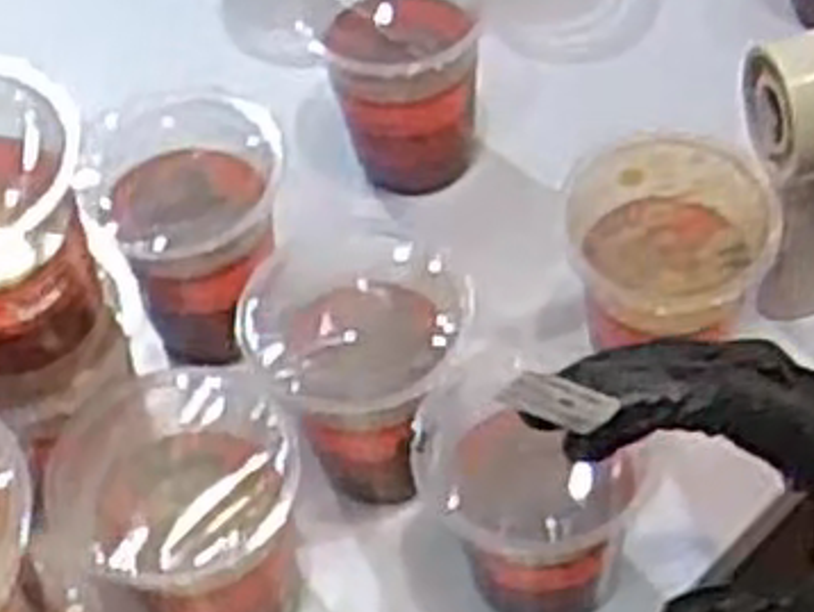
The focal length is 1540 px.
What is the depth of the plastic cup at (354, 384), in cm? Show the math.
Edge pixels: (363, 227), (363, 506)
Real size ~ 11.4 cm
Size in pixels = 506 - 227 = 279 px
Depth = focal length * real size / size in pixels = 1540 * 11.4 / 279 = 62.9 cm
